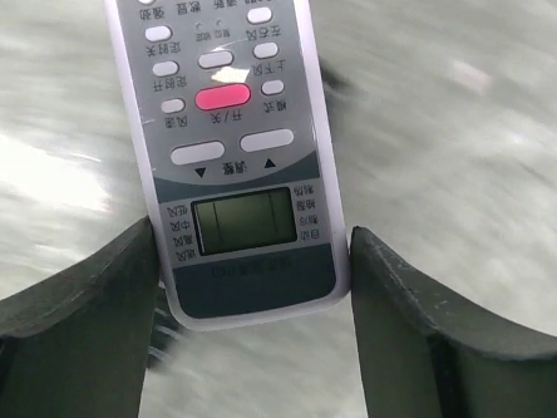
The spot at pixel 103,402 and the spot at pixel 412,116: distance in millimeters? No need to be exact.
Answer: 175 millimeters
The spot at pixel 541,8 and the spot at pixel 493,180: distance in millimeters? No need to be exact.
Answer: 82 millimeters
The spot at pixel 526,288 and the spot at pixel 63,78: distance in millimeters? No need to be exact.
Answer: 249 millimeters
Would you say the spot at pixel 412,116 is behind the spot at pixel 526,288, depth-wise, from the camera's view? Reply YES or NO.
Answer: NO
At what distance from the camera does the spot at pixel 63,78 appear in millimeters? No need to be exact.
Answer: 186 millimeters
